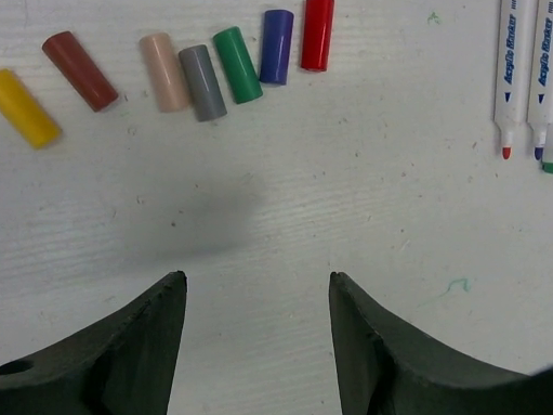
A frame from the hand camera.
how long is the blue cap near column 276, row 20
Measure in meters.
0.030 m.
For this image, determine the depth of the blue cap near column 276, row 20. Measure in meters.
0.177 m.
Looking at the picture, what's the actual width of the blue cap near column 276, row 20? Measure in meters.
0.012 m.
